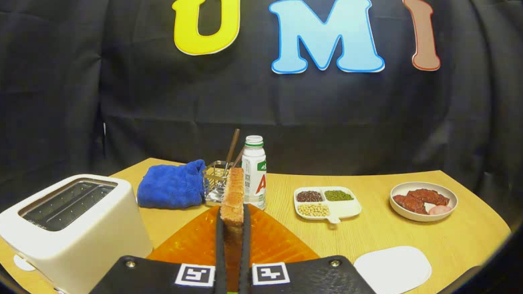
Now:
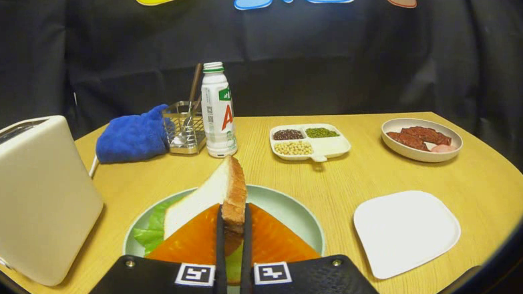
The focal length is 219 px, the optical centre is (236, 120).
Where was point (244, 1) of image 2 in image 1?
[281, 65]
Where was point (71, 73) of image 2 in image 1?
[103, 104]
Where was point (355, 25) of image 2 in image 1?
[380, 93]
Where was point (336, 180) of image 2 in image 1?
[345, 237]
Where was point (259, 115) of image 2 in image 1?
[284, 173]
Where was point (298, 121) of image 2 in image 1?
[319, 183]
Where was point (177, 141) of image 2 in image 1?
[212, 196]
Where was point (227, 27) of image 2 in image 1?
[263, 87]
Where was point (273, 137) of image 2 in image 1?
[297, 198]
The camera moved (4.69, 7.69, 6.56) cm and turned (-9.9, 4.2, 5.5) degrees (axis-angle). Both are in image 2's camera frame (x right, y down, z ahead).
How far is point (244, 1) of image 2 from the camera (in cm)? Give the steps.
In image 1: (281, 65)
Lens distortion: too large to triangulate
Depth by eye ≈ 55.8 cm
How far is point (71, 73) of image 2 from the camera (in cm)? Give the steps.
In image 1: (103, 104)
Lens distortion: too large to triangulate
Depth by eye ≈ 79.6 cm
